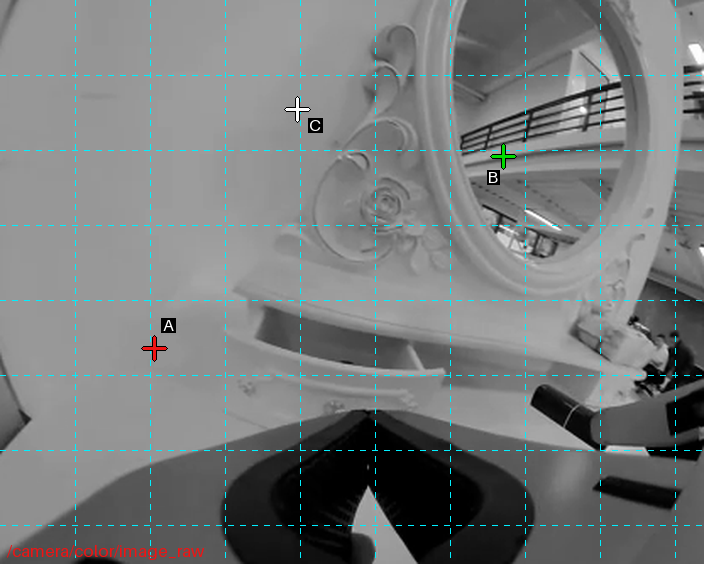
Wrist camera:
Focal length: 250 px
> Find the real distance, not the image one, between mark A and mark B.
Roughly 560.6 cm.
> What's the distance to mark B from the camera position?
Mark B sits about 417.9 cm away.
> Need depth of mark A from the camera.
Roughly 21.4 cm.
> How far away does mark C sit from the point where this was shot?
About 29.7 cm.
